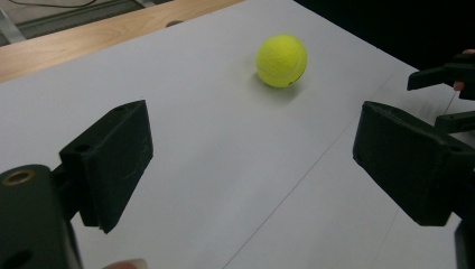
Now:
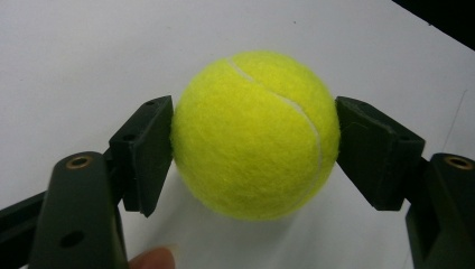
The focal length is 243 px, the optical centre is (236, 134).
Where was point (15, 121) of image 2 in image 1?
[193, 59]
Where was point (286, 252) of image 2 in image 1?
[298, 110]
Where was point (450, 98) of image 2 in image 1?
[384, 77]
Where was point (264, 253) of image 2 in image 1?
[289, 109]
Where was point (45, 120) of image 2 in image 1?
[203, 60]
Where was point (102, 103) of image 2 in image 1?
[223, 58]
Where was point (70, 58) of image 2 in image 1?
[208, 43]
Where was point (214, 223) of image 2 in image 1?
[270, 97]
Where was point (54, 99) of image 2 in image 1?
[205, 55]
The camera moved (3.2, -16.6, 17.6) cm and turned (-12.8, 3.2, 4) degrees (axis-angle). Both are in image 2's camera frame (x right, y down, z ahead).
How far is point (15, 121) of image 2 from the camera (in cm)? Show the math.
In image 1: (193, 59)
Lens distortion: small
Without the rotation = (193, 59) rotated by (12.8, -3.2, -4) degrees = (166, -3)
Disparity in x = 166 - 15 = 151 px
Pixels from centre = 166 - 236 = -70 px
Depth = (focal length * move right - pixels from centre * move ahead) / disparity = (243 * 3.2 - (-70) * 17.6) / 151 = (777.6 - (-1232)) / 151 = 2009.6 / 151 = 13.3 cm
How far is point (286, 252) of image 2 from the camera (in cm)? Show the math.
In image 1: (298, 110)
Lens distortion: small
Without the rotation = (298, 110) rotated by (12.8, -3.2, -4) degrees = (283, 50)
Disparity in y = 50 - 252 = -202 px
Pixels from centre = 50 - 134 = -84 px
Depth = (focal length * move down - pixels from centre * move ahead) / disparity = (243 * (-16.6) - (-84) * 17.6) / (-202) = (-4033.8 - (-1478.4)) / (-202) = -2555.4 / (-202) = 12.7 cm
